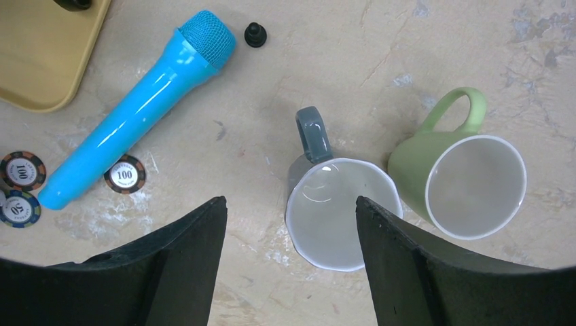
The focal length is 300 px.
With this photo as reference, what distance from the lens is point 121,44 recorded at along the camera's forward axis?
10.77 inches

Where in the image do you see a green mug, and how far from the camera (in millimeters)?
(469, 183), 270 millimeters

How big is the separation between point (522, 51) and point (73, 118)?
1.510ft

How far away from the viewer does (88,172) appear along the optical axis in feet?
0.873

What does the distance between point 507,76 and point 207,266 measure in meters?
0.353

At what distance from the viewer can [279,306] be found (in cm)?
33.9

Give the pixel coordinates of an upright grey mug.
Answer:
(339,210)

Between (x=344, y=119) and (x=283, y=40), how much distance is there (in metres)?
0.098

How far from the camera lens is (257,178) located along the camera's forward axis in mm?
308

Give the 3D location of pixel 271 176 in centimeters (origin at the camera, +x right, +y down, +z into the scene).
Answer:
(-2.3, 1.0, 30.9)

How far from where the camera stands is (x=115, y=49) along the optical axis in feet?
0.899

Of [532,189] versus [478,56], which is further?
[532,189]

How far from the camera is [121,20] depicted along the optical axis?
0.270 metres

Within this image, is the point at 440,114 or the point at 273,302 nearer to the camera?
the point at 440,114

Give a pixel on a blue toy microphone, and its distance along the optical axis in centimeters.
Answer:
[136,112], 25.4 centimeters

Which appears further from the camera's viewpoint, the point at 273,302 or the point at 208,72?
the point at 273,302

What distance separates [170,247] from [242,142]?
225mm

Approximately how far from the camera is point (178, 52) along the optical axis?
0.782ft

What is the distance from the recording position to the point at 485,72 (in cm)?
30.7

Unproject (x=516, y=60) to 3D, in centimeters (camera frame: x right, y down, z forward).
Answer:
(23.5, -11.3, 30.7)
